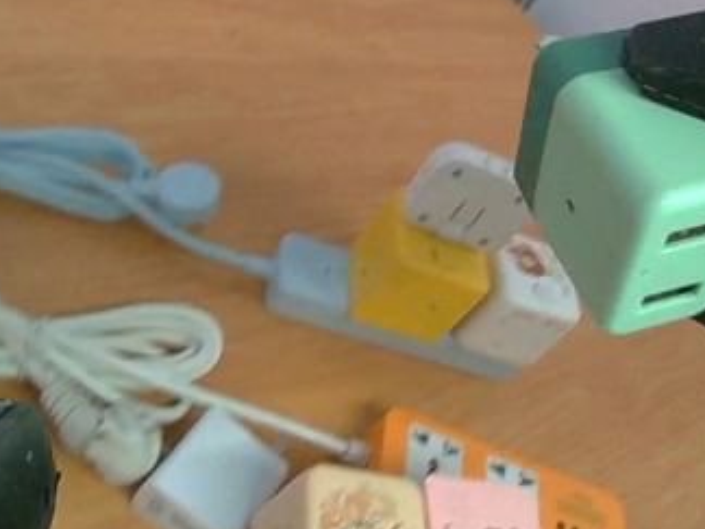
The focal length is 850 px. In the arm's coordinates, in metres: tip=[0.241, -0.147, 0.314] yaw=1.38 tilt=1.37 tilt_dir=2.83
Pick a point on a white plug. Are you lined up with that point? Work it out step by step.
White plug: pixel (207, 490)
Where the gripper would land if lowered vertically: below the picture
Error right in the picture ≈ 0.055 m
Error up in the picture ≈ 0.141 m
Picture right, in the arm's axes = (cos(yaw), sin(yaw)) = (cos(1.38), sin(1.38)) = (0.190, 0.982)
Picture up, in the arm's axes = (-sin(yaw), cos(yaw)) = (-0.982, 0.190)
Move = error right * picture right + error up * picture up = 0.055 * (0.190, 0.982) + 0.141 * (-0.982, 0.190) = (-0.128, 0.081) m
Target = tip + move = (0.241, -0.147) + (-0.128, 0.081) = (0.113, -0.066) m
Length of the move = sqrt((-0.128)^2 + 0.081^2) = 0.151 m
Lined up (within 0.02 m)? 0.151 >= 0.02, so no
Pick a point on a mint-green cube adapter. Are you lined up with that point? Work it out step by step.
Mint-green cube adapter: pixel (642, 192)
Where the gripper would land if lowered vertically: below the picture
Error right in the picture ≈ 0.036 m
Error up in the picture ≈ 0.053 m
Picture right, in the arm's axes = (cos(yaw), sin(yaw)) = (cos(1.38), sin(1.38)) = (0.190, 0.982)
Picture up, in the arm's axes = (-sin(yaw), cos(yaw)) = (-0.982, 0.190)
Move = error right * picture right + error up * picture up = 0.036 * (0.190, 0.982) + 0.053 * (-0.982, 0.190) = (-0.045, 0.045) m
Target = tip + move = (0.241, -0.147) + (-0.045, 0.045) = (0.196, -0.102) m
Length of the move = sqrt((-0.045)^2 + 0.045^2) = 0.064 m
Lined up (within 0.02 m)? 0.064 >= 0.02, so no
